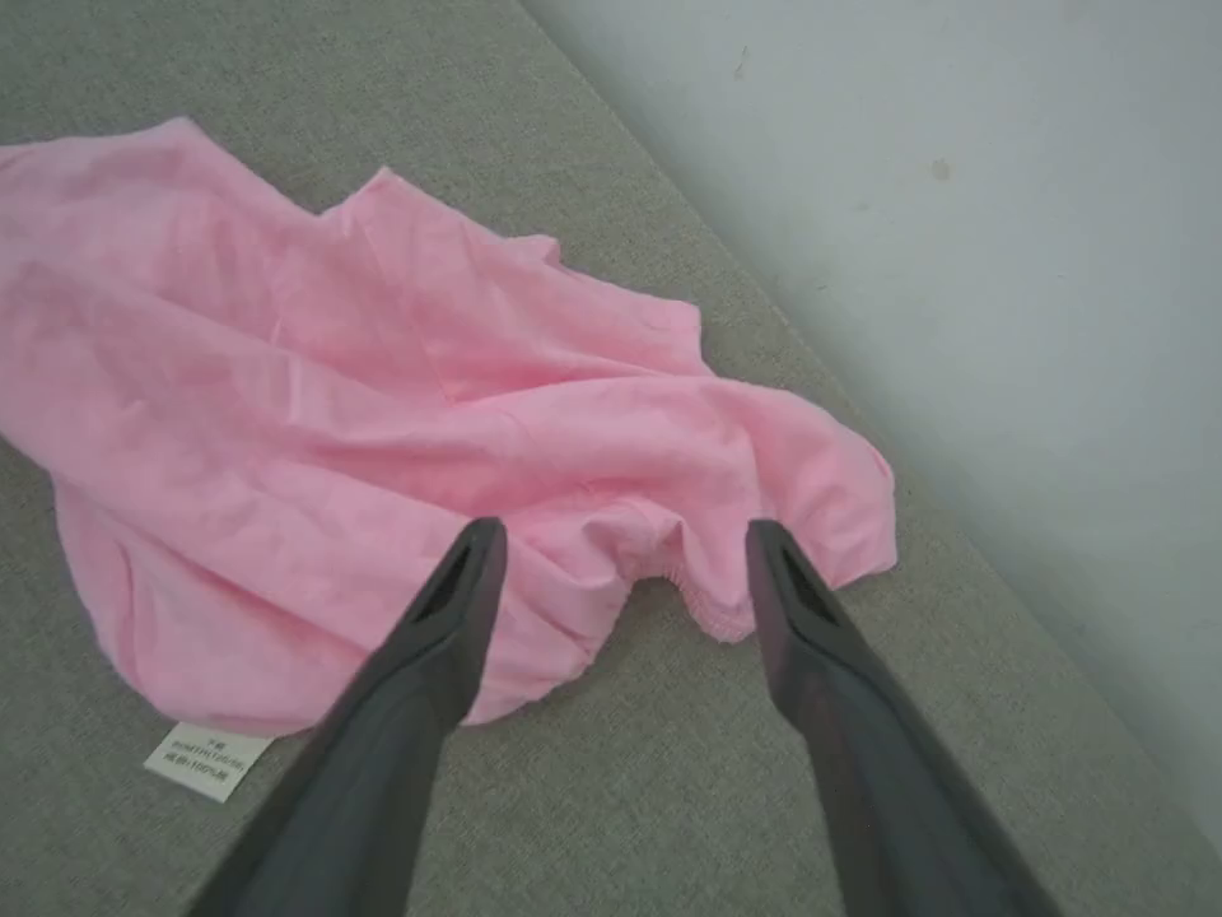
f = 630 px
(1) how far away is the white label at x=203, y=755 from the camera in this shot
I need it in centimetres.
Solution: approximately 20 cm
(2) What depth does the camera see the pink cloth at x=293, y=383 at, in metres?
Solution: approximately 0.21 m
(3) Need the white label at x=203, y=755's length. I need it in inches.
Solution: approximately 1 in
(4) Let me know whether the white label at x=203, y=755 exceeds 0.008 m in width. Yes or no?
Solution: yes
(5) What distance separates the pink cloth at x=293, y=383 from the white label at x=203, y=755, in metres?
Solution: approximately 0.12 m
